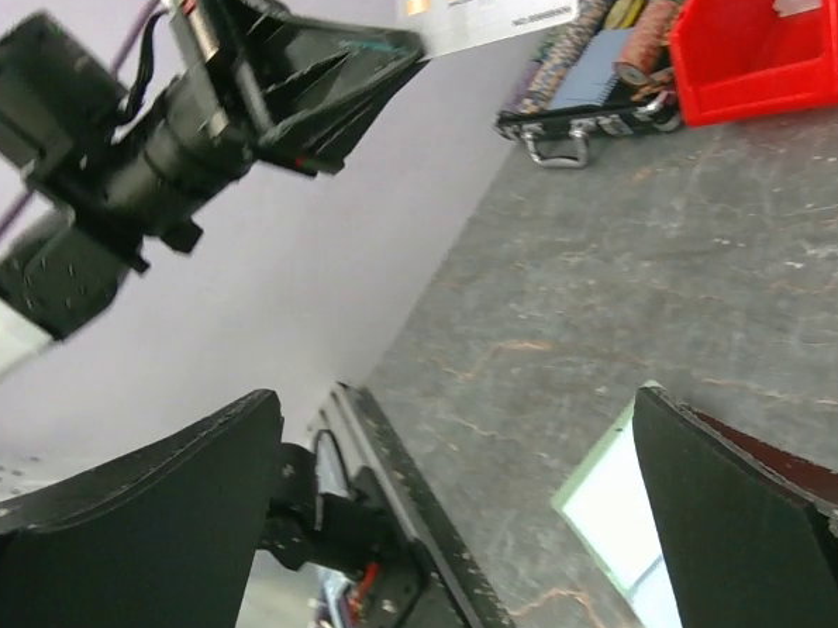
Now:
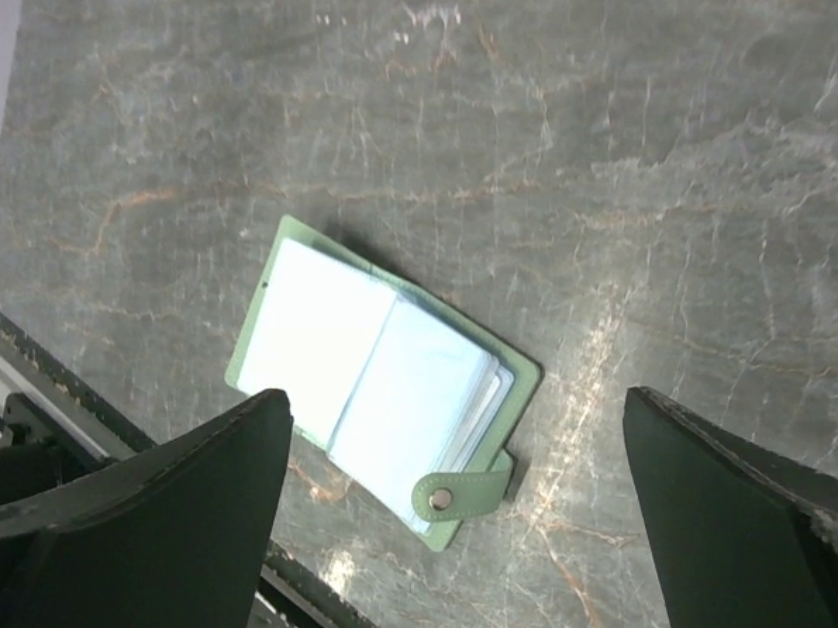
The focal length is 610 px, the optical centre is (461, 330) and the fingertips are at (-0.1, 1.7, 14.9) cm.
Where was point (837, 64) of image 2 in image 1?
out of view
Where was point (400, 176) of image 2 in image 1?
[766, 374]
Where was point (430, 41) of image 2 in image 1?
[822, 271]
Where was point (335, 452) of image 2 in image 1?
[637, 599]
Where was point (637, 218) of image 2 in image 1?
out of view
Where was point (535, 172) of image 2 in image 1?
out of view
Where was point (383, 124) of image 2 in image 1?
[759, 329]
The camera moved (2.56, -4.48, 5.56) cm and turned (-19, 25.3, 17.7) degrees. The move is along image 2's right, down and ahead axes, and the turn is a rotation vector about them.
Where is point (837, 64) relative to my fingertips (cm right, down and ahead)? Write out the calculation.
In image 1: out of view, so can't triangulate
Depth by eye ≈ 20.6 cm
Right of the camera ≈ 12.8 cm
Down from the camera ≈ -9.1 cm
From the fingertips = (right, down, depth) - fingertips = (12.8, -9.1, 20.6) - (-0.1, 1.7, 14.9) = (12.9, -10.8, 5.7) cm
If I closed now, would that point be between the fingertips? no
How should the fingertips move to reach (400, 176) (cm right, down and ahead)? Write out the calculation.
In image 1: (766, 374)
Lens distortion: small
Without the rotation = (766, 374) rotated by (19, -25.3, -17.7) degrees = (451, 124)
Shift in y = 124 - 176 = -52 px
Pixels from centre = 124 - 330 = -206 px
Depth = (focal length · move down - pixels from centre · move ahead) / shift = (610 · (-4.48) - (-206) · 5.56) / (-52) = (-2732.8 - (-1145.36)) / (-52) = -1587.44 / (-52) = 30.5 cm
Right of the camera = (x - centre x) · depth / focal length = (400 - 461) · 30.5 / 610 = -3.0 cm
Down from the camera = (y - centre y) · depth / focal length = (176 - 330) · 30.5 / 610 = -7.7 cm
From the fingertips = (right, down, depth) - fingertips = (-3.0, -7.7, 30.5) - (-0.1, 1.7, 14.9) = (-2.9, -9.4, 15.6) cm
If I closed now, would that point be between the fingertips? no
